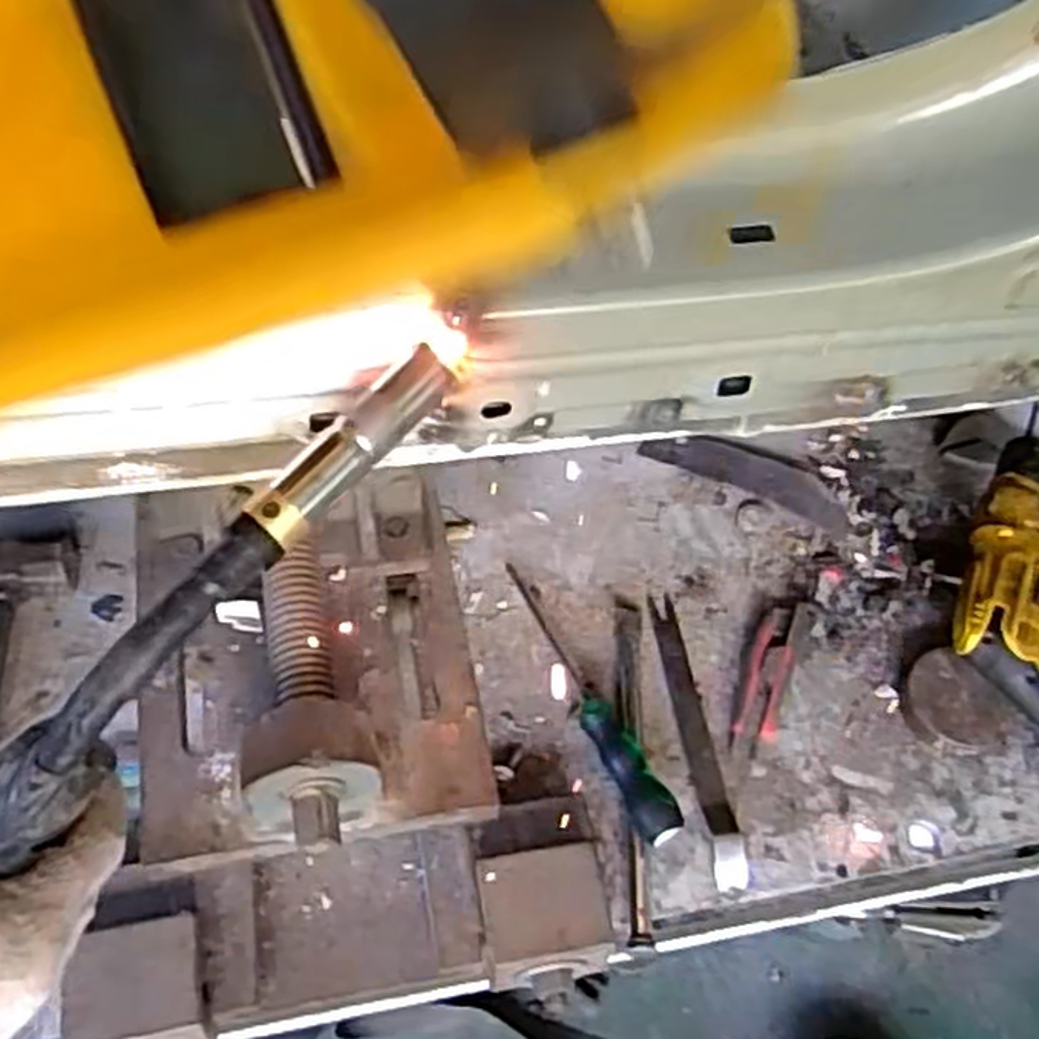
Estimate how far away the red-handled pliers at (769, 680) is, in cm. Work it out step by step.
Opposite edges: (797, 601), (747, 758)
Physical span across the line of sight ≈ 12.9 cm
Apparent span = √((797 - 747)² + (758 - 601)²) = 165 px
Focal length ≈ 1070 px
Depth = focal length · physical span / apparent span = 1070 · 12.9 / 165 = 83.7 cm
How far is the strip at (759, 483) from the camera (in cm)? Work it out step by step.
Opposite edges: (642, 442), (849, 532)
Physical span across the line of sight ≈ 20.3 cm
Apparent span = √((849 - 642)² + (532 - 442)²) = 226 px
Depth = focal length · physical span / apparent span = 1070 · 20.3 / 226 = 96.1 cm
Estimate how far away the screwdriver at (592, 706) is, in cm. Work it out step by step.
Opposite edges: (513, 566), (654, 847)
Physical span across the line of sight ≈ 23.9 cm
Apparent span = √((654 - 513)² + (847 - 566)²) = 314 px
Depth = focal length · physical span / apparent span = 1070 · 23.9 / 314 = 81.4 cm
